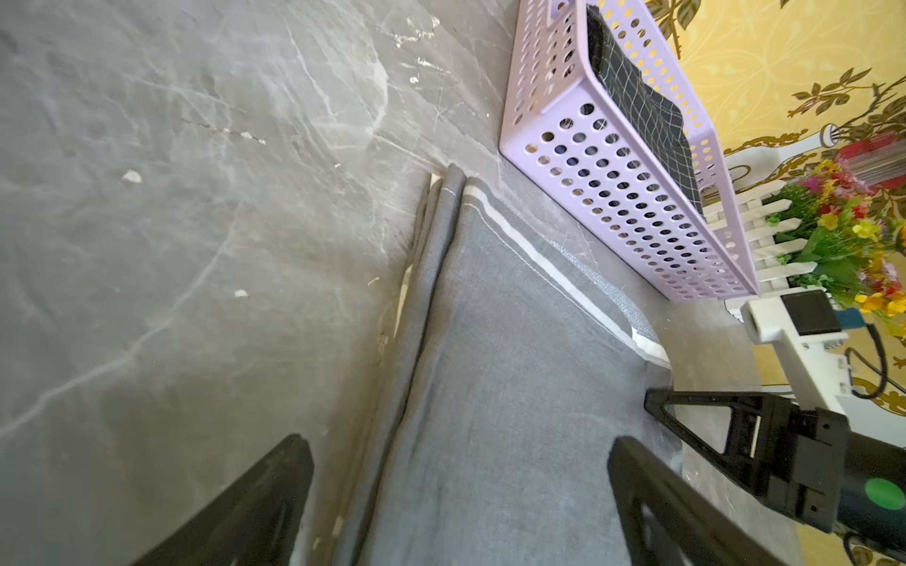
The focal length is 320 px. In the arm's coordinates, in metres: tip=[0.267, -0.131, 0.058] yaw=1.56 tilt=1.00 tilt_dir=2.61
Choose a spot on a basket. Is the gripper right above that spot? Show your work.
Basket: pixel (571, 142)
Spot straight below the gripper: (382, 437)
Gap right in the picture: about 0.109 m
Gap up in the picture: about 0.173 m
Picture right, in the arm's axes = (cos(yaw), sin(yaw)) = (cos(1.56), sin(1.56)) = (0.011, 1.000)
Picture up, in the arm's axes = (-sin(yaw), cos(yaw)) = (-1.000, 0.011)
Move = gap right * picture right + gap up * picture up = 0.109 * (0.011, 1.000) + 0.173 * (-1.000, 0.011) = (-0.172, 0.111) m
Goal = tip + move = (0.267, -0.131) + (-0.172, 0.111) = (0.095, -0.020) m
Length of the move = sqrt((-0.172)^2 + 0.111^2) = 0.205 m
Lined up (within 0.02 m)? 0.205 >= 0.02, so no
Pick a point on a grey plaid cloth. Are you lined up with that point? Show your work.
Grey plaid cloth: pixel (652, 114)
Spot straight below the gripper: (382, 437)
Gap right in the picture: about 0.265 m
Gap up in the picture: about 0.282 m
Picture right, in the arm's axes = (cos(yaw), sin(yaw)) = (cos(1.56), sin(1.56)) = (0.011, 1.000)
Picture up, in the arm's axes = (-sin(yaw), cos(yaw)) = (-1.000, 0.011)
Move = gap right * picture right + gap up * picture up = 0.265 * (0.011, 1.000) + 0.282 * (-1.000, 0.011) = (-0.279, 0.268) m
Goal = tip + move = (0.267, -0.131) + (-0.279, 0.268) = (-0.012, 0.137) m
Length of the move = sqrt((-0.279)^2 + 0.268^2) = 0.387 m
Lined up (within 0.02 m)? 0.387 >= 0.02, so no
